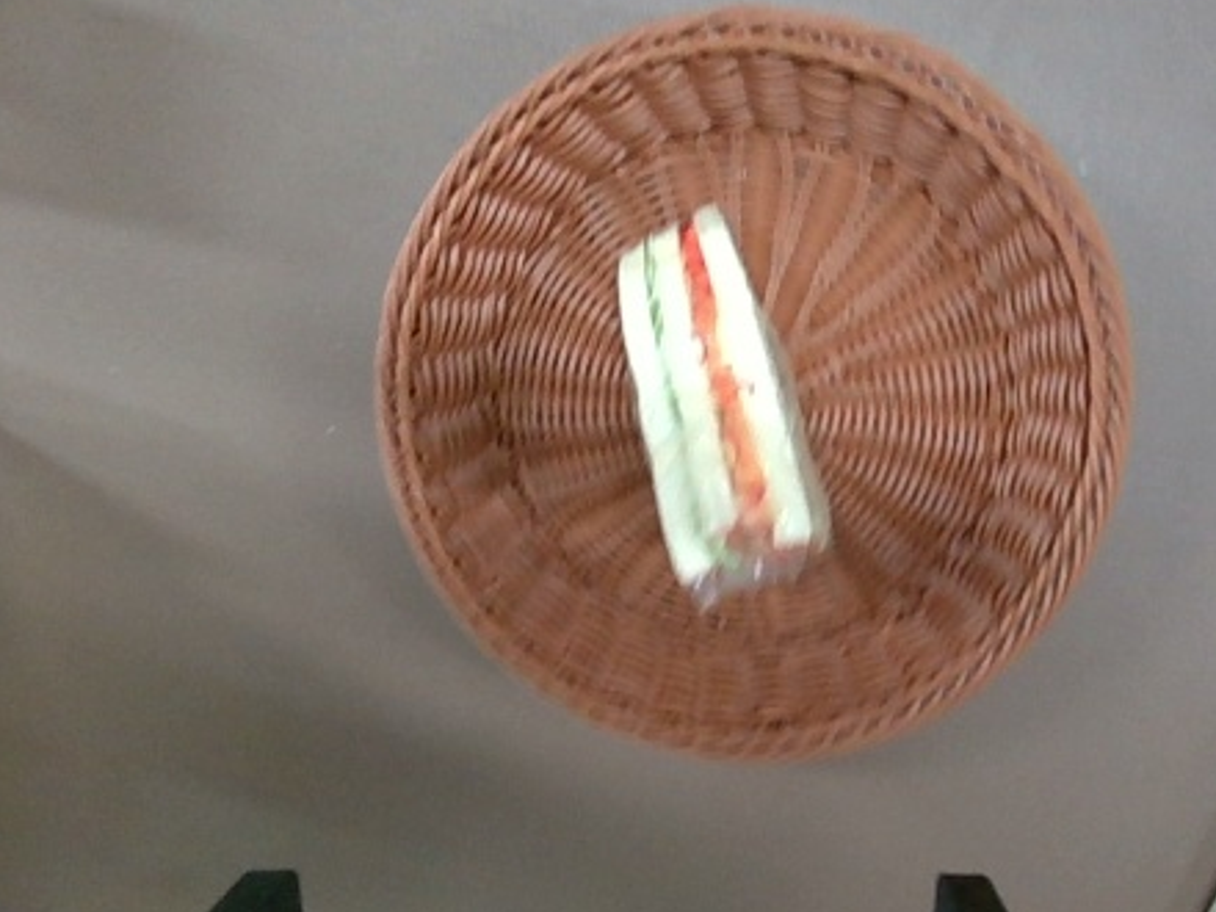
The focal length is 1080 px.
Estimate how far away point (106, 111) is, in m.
0.456
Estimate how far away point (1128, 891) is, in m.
0.523
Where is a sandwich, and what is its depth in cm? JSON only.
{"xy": [717, 407], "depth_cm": 37.1}
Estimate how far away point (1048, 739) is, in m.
0.504
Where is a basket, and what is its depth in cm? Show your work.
Position in the image: (1004, 529)
Opposite edges: (754, 9), (754, 758)
Size in the image = 758 - 9 = 749 px
Real size ≈ 29.1 cm
Depth = focal length × real size / size in the image = 1080 × 29.1 / 749 = 42.0 cm
